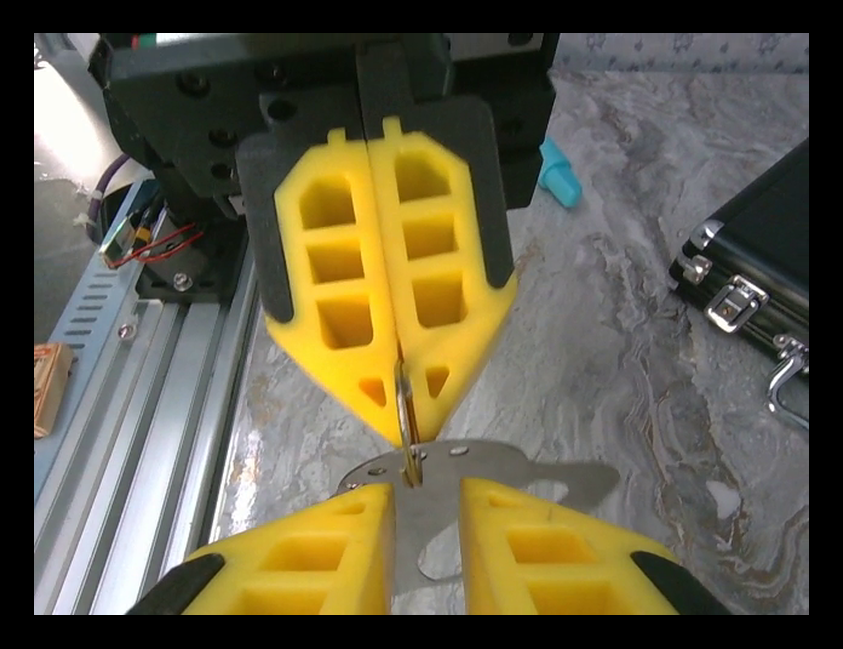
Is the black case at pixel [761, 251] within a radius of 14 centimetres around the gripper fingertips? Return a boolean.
false
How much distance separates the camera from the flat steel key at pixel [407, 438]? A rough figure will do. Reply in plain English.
The estimated depth of the flat steel key at pixel [407, 438] from the camera is 9 centimetres.
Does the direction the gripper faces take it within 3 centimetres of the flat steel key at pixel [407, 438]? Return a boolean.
true
